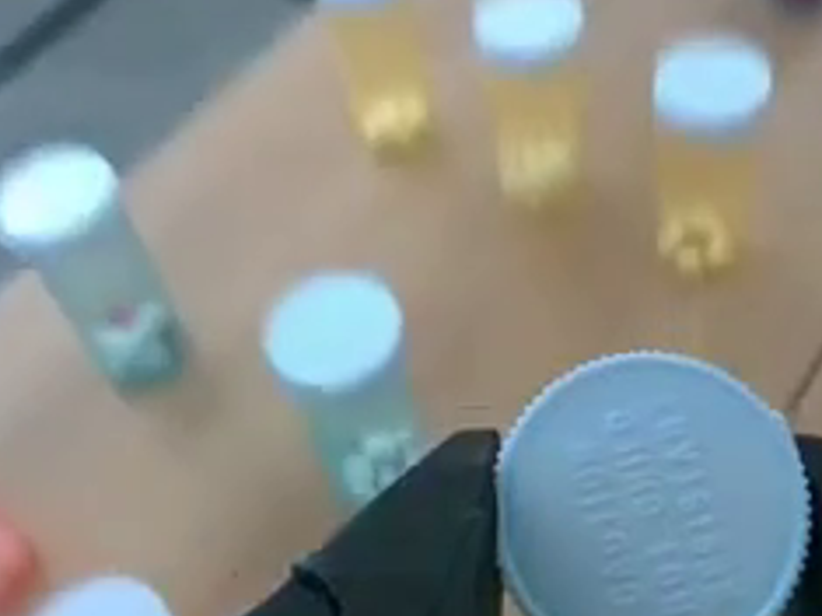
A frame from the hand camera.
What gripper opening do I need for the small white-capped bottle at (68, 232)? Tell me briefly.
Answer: Something like 23mm.
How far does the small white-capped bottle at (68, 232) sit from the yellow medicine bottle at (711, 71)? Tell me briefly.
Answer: Roughly 144mm.
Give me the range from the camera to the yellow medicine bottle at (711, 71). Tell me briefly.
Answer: Somewhere near 254mm.
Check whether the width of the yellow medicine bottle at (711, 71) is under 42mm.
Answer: yes
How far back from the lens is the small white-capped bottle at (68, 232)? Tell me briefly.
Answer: Roughly 239mm from the viewpoint.
